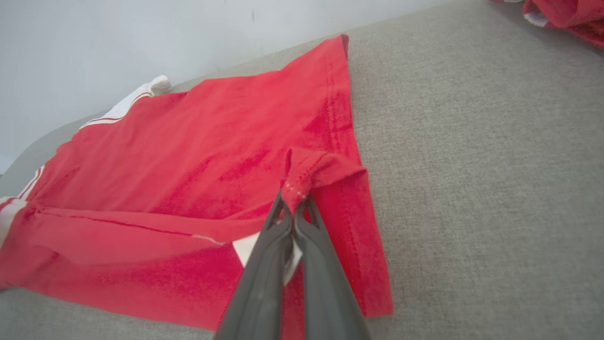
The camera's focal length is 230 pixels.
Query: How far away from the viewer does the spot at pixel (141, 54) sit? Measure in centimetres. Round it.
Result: 45cm from the camera.
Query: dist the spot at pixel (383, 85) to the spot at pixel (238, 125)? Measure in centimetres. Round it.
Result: 13cm or so.
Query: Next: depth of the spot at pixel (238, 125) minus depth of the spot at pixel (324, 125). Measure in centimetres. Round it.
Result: by 4cm
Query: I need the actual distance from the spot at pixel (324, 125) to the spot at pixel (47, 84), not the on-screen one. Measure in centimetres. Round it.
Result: roughly 73cm
